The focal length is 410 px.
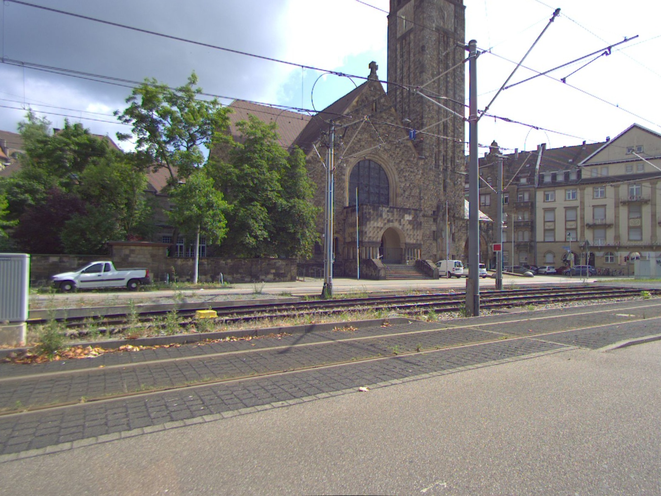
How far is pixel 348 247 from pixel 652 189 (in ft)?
184

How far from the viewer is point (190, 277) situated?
1099 inches

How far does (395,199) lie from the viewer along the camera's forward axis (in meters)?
45.0

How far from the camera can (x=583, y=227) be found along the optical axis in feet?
226

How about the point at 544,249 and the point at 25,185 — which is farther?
the point at 544,249

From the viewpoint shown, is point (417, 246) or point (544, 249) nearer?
point (417, 246)

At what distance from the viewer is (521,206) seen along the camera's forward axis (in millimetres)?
75056

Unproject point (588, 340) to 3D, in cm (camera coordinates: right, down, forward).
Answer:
(437, 150, 663)

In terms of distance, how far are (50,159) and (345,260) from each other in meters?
25.0

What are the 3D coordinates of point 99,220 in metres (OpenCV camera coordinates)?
(-14.60, -1.71, 26.76)

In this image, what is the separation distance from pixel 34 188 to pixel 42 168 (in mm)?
2076

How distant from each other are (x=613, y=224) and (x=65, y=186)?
250 ft

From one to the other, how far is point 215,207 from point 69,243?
10.2 metres

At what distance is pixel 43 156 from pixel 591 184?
76.4 meters

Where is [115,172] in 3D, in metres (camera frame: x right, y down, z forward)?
(-15.70, -5.28, 30.86)

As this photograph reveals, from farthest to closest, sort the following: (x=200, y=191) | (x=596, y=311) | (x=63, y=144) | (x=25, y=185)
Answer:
1. (x=63, y=144)
2. (x=25, y=185)
3. (x=200, y=191)
4. (x=596, y=311)

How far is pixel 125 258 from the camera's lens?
26055 millimetres

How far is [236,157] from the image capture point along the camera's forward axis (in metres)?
31.8

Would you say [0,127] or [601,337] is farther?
[0,127]

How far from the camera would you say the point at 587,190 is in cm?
6875

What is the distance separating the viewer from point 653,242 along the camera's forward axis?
6229 centimetres

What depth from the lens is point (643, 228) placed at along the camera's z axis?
63.6 metres

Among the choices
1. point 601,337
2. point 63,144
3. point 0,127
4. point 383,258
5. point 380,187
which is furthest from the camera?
point 0,127
